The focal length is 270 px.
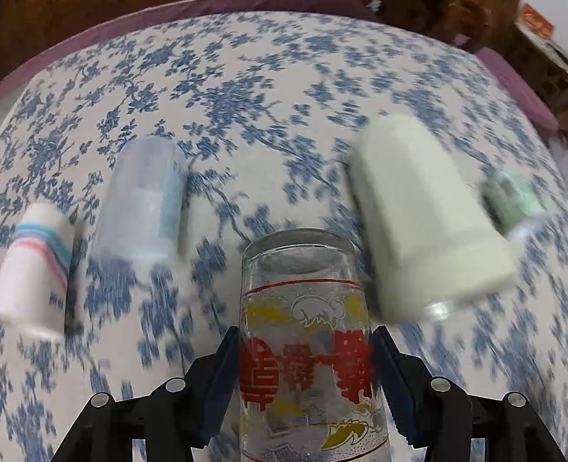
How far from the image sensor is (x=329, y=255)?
0.114 metres

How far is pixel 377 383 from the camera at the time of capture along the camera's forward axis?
9.2cm

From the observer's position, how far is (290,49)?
31.7 cm

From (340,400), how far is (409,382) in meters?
0.026

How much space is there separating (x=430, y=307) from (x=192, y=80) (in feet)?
1.045

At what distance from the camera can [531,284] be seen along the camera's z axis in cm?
20.0

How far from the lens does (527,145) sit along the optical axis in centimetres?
31.2

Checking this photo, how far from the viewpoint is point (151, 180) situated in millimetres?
160

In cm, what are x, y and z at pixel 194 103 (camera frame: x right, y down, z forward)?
(-9.5, -13.4, 25.4)

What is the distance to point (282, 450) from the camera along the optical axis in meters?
0.071

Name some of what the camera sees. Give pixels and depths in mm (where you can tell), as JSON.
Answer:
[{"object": "frosted blue cup", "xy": [145, 200], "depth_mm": 156}, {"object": "clear glass cup", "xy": [309, 360]}, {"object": "striped paper cup", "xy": [38, 266]}]

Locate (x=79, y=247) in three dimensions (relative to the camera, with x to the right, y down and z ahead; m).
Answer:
(-0.171, 0.008, 0.181)

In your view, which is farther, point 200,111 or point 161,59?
point 161,59

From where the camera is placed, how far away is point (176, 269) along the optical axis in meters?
0.181

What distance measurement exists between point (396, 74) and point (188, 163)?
0.303m

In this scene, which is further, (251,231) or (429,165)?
(251,231)

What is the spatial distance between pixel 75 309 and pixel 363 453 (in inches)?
8.36

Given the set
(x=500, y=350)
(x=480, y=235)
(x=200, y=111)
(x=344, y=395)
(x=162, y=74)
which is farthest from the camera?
(x=162, y=74)
